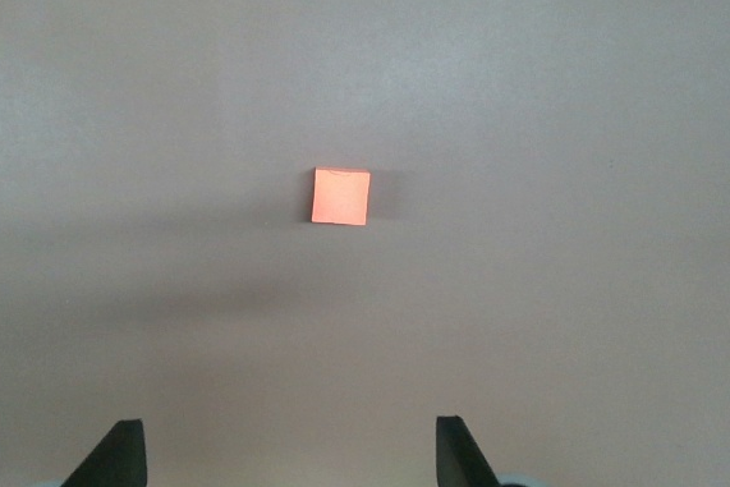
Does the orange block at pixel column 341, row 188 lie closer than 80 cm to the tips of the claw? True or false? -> true
